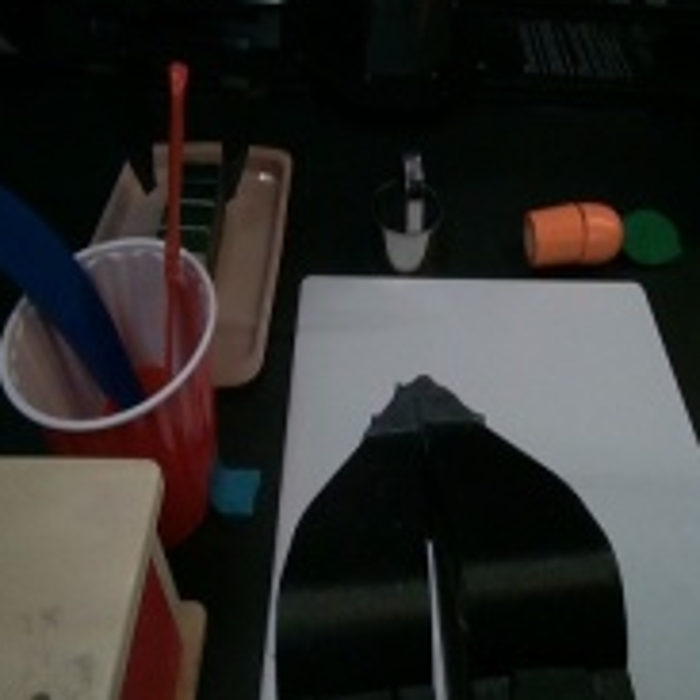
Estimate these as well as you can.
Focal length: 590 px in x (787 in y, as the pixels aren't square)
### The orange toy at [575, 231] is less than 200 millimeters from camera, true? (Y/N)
N.

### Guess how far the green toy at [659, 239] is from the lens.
44.7 centimeters, roughly.

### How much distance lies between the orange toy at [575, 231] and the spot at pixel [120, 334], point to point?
It's about 31.1 centimeters.

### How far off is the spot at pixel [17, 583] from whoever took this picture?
That's 21.3 centimeters.

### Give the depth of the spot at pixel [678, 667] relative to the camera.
Roughly 29.0 centimeters.

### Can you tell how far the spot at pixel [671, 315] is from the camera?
I'd estimate 41.9 centimeters.

